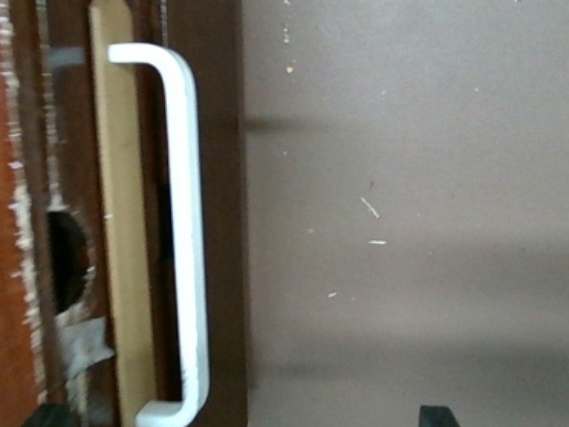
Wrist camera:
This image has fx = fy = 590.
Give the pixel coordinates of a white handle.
(184, 236)
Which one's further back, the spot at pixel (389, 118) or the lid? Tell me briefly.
The camera can't see the lid from here.
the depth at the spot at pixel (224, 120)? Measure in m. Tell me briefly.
Measured from the camera, the spot at pixel (224, 120) is 0.35 metres away.
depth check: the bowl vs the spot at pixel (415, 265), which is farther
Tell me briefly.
I don't see any bowl in this image.
